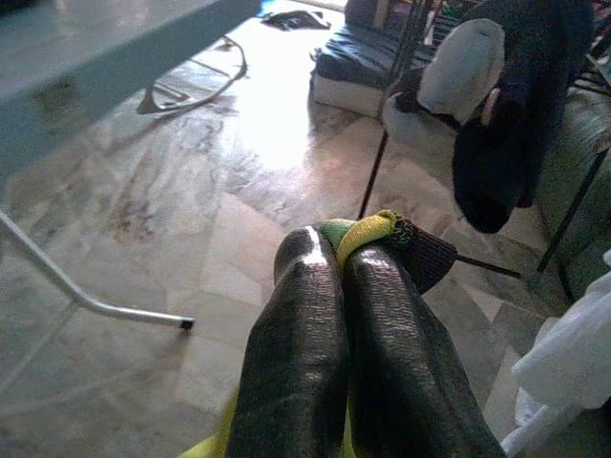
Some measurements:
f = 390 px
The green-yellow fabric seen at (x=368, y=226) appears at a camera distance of eight centimetres.
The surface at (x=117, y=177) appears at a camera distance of one hundred twenty-one centimetres.
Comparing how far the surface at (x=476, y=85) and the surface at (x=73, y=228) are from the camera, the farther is the surface at (x=73, y=228).
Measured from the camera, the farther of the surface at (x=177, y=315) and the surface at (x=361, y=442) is the surface at (x=177, y=315).
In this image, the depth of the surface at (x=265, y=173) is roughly one hundred thirty-four centimetres.
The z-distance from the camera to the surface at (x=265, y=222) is one hundred eighteen centimetres.
